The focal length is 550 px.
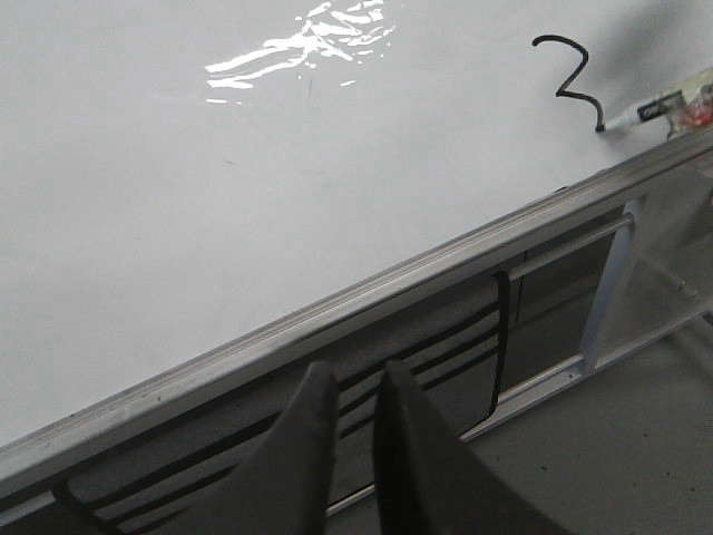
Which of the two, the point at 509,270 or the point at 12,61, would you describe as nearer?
the point at 12,61

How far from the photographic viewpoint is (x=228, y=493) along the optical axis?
67mm

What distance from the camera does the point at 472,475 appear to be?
0.242 feet

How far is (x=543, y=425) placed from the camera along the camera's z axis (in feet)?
3.636

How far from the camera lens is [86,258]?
1.009 feet

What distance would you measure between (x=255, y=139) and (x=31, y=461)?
0.228 m

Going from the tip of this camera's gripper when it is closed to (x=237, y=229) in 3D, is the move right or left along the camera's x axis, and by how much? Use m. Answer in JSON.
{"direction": "left", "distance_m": 0.071}

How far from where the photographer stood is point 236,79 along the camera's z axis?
309mm

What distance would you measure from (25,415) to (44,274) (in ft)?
0.275

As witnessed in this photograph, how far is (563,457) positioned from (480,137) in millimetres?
905

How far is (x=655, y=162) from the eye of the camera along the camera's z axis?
403 millimetres

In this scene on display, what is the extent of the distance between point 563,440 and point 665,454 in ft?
0.597

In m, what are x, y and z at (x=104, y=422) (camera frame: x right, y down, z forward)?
(-0.150, 0.106, 0.329)

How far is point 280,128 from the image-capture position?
32.2 centimetres

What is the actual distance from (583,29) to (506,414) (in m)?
0.501

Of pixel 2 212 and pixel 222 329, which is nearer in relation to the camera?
pixel 2 212

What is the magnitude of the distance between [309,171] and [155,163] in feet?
0.285

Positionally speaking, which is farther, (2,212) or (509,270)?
(509,270)

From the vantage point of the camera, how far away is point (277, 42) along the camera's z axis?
0.311 m

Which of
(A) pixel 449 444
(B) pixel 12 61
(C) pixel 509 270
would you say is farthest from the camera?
(C) pixel 509 270

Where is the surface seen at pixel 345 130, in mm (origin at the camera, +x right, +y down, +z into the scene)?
(-7, -69, 334)

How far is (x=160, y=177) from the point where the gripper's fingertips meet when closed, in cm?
23.3

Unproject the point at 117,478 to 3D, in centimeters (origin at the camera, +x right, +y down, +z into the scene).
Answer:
(-18.5, 18.1, 42.9)

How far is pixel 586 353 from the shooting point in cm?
70.6

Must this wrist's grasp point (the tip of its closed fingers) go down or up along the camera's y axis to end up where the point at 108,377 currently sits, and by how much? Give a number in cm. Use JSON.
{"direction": "down", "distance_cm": 4.4}

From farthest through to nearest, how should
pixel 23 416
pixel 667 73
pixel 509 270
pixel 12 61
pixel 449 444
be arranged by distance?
pixel 509 270
pixel 667 73
pixel 23 416
pixel 12 61
pixel 449 444

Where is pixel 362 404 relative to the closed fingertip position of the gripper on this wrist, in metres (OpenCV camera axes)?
(0.005, 0.114, 0.393)
